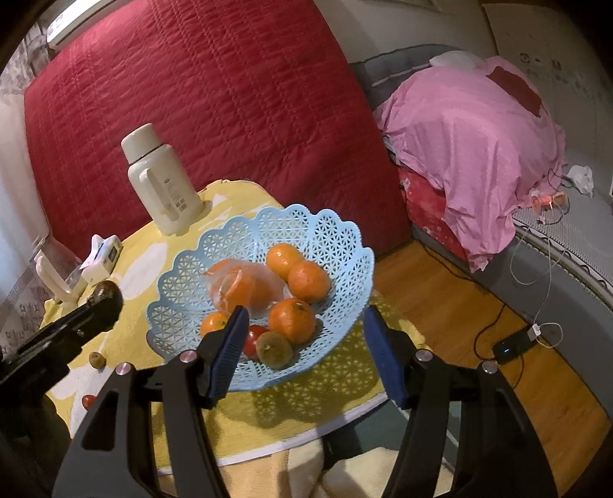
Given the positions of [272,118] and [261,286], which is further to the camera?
[272,118]

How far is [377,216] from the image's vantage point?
115.5cm

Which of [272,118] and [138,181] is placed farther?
[272,118]

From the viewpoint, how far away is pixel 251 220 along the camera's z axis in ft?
0.931

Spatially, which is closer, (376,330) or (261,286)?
(376,330)

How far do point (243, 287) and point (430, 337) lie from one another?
2.924 feet

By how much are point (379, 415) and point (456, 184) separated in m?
0.906

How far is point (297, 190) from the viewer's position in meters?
1.009

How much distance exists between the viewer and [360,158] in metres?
1.044

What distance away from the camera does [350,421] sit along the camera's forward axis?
130mm

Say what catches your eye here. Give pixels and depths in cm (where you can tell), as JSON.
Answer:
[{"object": "small kiwi", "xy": [97, 359]}, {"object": "clear bag", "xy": [245, 285]}, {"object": "basket", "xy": [326, 234], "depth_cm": 24.8}, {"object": "small red fruit", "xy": [251, 344], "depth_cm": 17.5}, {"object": "wooden floor", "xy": [483, 345], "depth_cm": 67.2}, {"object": "red quilt", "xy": [199, 100], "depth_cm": 78.4}]

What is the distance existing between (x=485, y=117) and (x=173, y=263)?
1026mm

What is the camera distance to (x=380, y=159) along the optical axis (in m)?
1.074

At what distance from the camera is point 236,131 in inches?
34.41

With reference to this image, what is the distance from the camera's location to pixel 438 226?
0.966 meters

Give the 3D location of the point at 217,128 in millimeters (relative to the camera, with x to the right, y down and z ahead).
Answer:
(-365, -514, 847)

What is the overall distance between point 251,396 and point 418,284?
1.042 m

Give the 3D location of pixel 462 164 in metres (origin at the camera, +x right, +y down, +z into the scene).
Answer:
(0.602, -0.330, 0.703)
